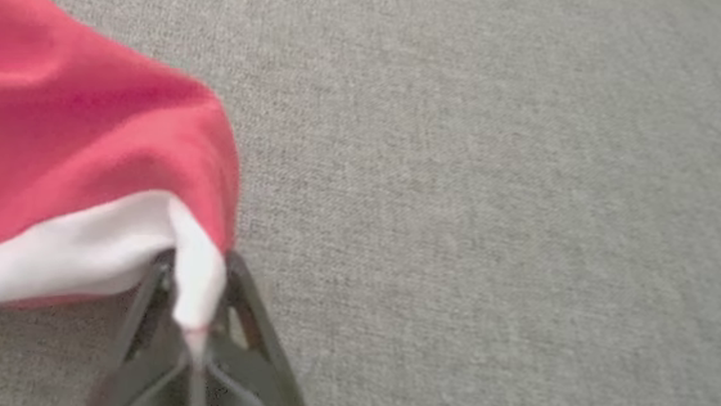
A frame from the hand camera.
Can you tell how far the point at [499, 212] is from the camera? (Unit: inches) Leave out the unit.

7.1

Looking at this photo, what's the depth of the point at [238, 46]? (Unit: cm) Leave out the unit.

18.5

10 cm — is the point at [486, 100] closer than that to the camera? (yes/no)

no

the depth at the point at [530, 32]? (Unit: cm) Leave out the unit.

24.0

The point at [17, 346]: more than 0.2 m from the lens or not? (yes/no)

no

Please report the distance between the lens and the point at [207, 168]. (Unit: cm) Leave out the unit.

11.3

